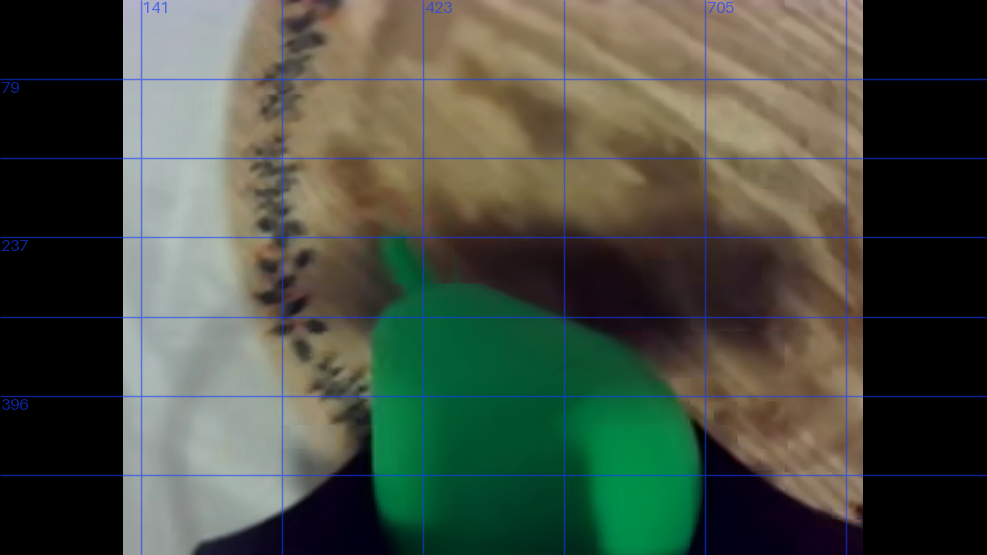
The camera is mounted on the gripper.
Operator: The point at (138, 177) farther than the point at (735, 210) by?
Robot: 2.3 inches
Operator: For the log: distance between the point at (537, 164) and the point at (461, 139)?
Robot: 1.1 inches
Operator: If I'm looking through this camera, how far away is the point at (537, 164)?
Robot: 7.3 inches
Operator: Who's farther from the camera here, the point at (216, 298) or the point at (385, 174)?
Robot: the point at (216, 298)
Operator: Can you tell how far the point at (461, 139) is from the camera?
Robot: 7.5 inches
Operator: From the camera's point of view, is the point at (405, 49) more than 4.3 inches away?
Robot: yes
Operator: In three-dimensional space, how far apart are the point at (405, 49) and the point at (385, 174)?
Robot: 1.8 inches
